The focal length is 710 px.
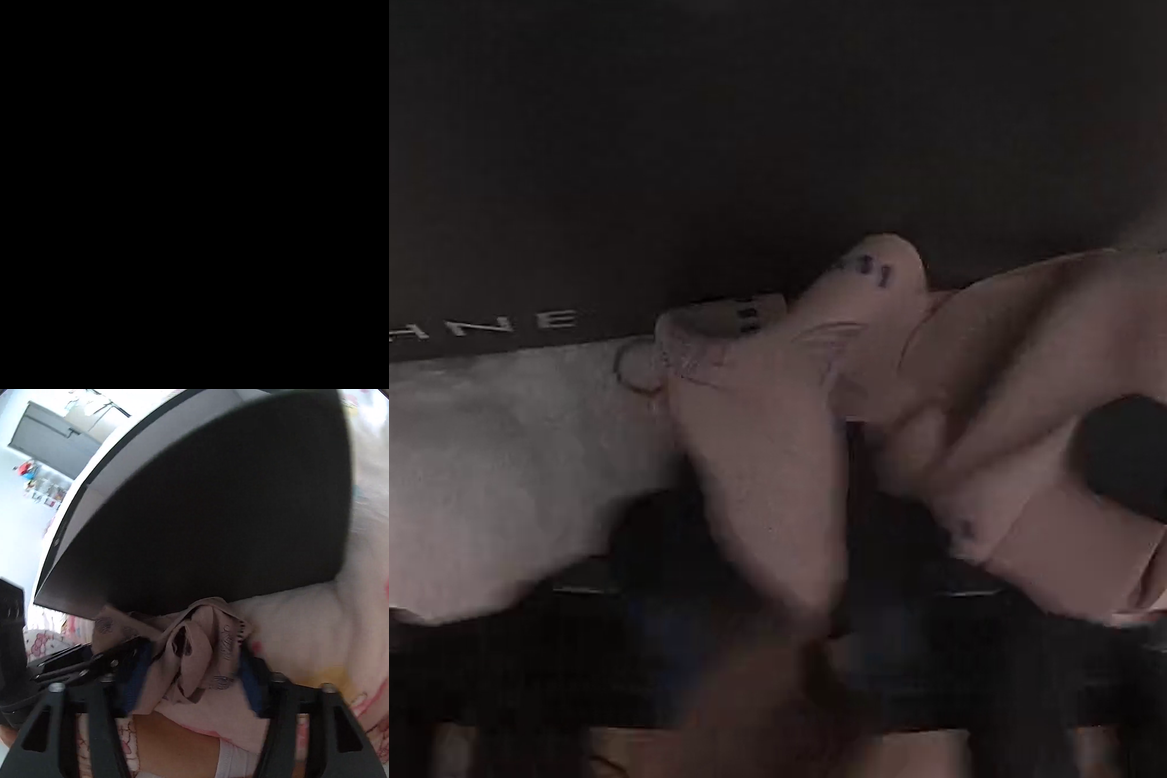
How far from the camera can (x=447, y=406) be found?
0.438ft

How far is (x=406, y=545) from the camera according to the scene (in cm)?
12.7

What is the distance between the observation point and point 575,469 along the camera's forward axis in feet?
0.46

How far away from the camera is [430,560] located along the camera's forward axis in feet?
0.42

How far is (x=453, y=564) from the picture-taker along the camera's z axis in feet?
0.43

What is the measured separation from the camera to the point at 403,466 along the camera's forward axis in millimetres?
129

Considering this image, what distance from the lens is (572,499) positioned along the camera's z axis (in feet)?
0.46
